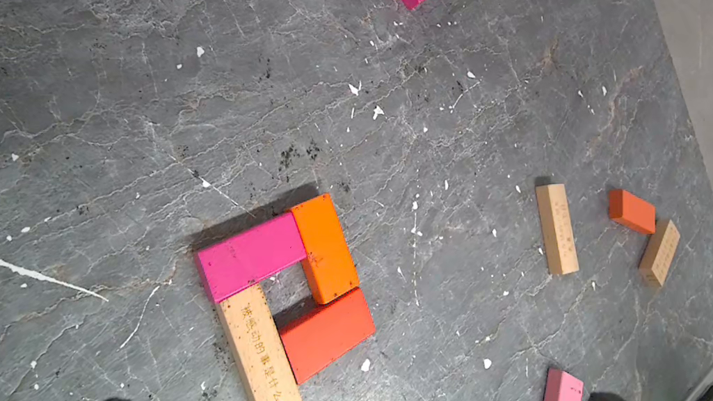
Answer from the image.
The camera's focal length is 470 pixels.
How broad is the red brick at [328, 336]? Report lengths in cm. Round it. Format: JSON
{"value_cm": 3}
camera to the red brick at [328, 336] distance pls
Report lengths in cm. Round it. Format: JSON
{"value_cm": 29}
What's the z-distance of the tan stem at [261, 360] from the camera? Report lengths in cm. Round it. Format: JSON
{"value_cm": 26}
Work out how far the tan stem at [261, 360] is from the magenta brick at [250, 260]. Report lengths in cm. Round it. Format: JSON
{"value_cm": 5}
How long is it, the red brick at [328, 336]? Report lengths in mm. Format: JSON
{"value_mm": 58}
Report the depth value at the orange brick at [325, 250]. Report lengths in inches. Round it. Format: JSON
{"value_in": 12}
